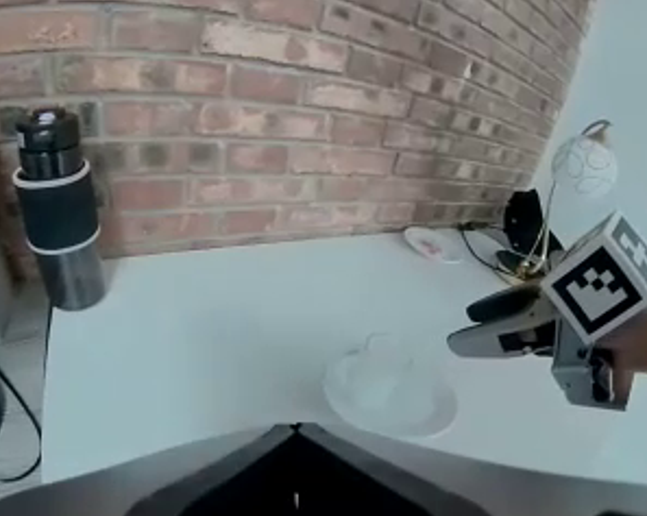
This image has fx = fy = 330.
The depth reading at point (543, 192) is 40.4 inches.
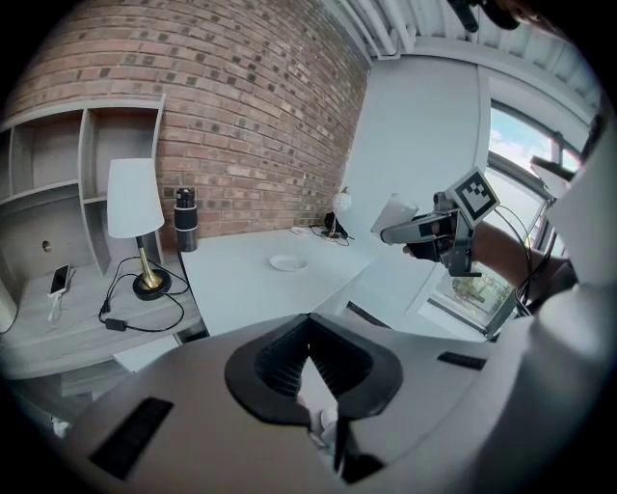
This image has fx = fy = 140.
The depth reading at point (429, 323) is 38.9 inches.
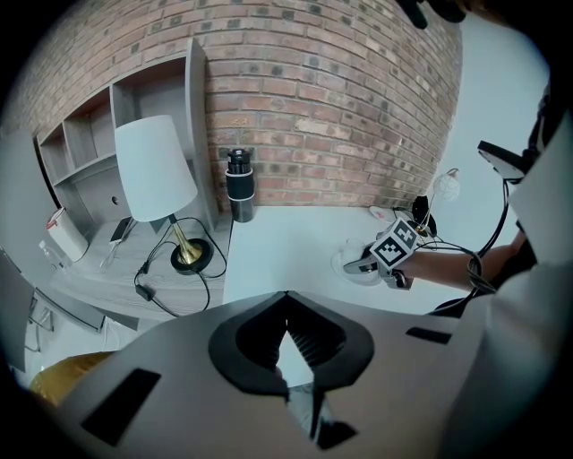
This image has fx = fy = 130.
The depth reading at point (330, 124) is 16.6 inches.
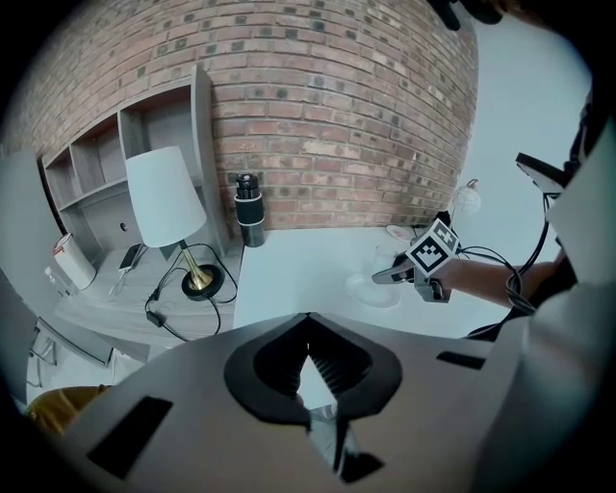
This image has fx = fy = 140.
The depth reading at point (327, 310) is 14.0 inches.
